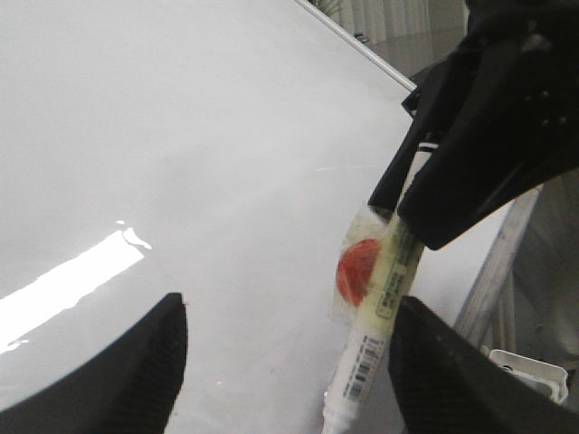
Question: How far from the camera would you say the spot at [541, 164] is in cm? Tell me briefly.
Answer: About 15.4 cm.

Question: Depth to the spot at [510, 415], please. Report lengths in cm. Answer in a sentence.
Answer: The spot at [510, 415] sits about 6.6 cm away.

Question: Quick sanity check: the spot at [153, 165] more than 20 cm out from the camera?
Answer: Yes.

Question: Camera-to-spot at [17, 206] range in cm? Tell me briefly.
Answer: Estimated at 22.7 cm.

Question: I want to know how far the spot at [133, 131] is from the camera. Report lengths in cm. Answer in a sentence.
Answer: It's roughly 29.7 cm from the lens.

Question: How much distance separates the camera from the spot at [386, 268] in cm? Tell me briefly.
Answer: Roughly 16.4 cm from the viewpoint.

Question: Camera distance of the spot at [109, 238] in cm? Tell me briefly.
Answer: 23.8 cm or so.

